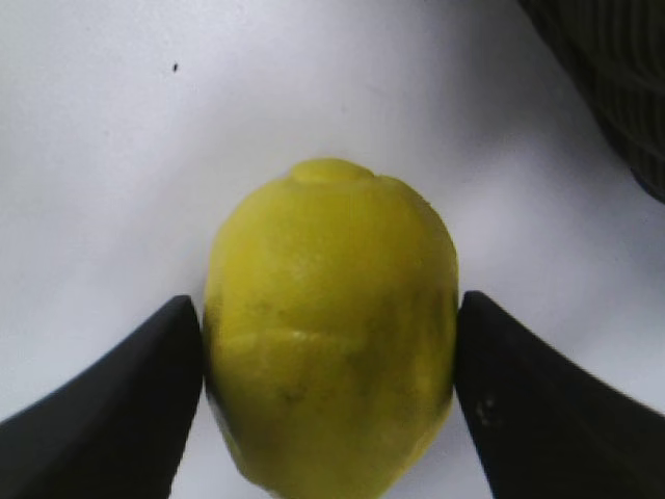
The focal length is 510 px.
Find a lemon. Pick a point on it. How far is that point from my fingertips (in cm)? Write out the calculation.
Where the fingertips would meet: at (329, 337), depth ≈ 12.1 cm
Lemon: at (330, 286), depth ≈ 9.6 cm
Forward = object depth - fingertip depth = 9.6 - 12.1 = -2.5 cm
Right of the fingertips ≈ 0.0 cm
Down from the fingertips ≈ -1.5 cm
Straight-line distance = √(forward² + right² + down²) = √((-2.5)² + 0.0² + (-1.5)²) = 2.9 cm
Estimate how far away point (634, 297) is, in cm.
15.7
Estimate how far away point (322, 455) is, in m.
0.100
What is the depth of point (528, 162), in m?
0.143
